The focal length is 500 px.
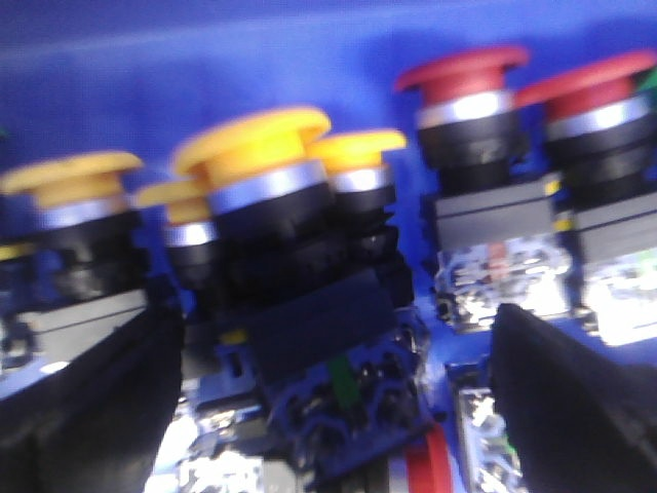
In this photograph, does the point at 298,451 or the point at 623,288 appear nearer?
the point at 298,451

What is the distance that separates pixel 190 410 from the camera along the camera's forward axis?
0.14m

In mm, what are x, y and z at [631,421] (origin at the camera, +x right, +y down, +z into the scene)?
(40, 26, 68)

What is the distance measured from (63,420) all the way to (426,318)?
11.3 cm

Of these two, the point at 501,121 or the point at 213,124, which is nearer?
the point at 501,121

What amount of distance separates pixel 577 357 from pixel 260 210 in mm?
65

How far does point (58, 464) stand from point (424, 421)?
0.07m

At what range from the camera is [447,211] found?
5.44 inches

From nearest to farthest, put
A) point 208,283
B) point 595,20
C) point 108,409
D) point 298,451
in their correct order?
1. point 108,409
2. point 298,451
3. point 208,283
4. point 595,20

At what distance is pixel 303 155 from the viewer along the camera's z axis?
110mm

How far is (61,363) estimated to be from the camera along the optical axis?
0.451ft

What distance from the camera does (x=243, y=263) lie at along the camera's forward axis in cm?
11.1

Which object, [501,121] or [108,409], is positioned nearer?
[108,409]

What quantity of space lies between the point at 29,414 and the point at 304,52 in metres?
0.12

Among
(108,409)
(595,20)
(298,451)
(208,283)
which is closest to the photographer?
(108,409)

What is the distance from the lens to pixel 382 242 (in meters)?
0.14

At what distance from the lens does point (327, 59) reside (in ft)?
0.53

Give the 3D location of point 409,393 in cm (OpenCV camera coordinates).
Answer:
(1.8, 3.7, 11.2)

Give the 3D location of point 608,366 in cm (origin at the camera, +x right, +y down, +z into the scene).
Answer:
(4.7, 2.4, 8.6)

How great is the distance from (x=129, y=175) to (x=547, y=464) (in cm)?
13.7

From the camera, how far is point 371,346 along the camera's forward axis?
0.11 metres

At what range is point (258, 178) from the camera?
0.10 metres
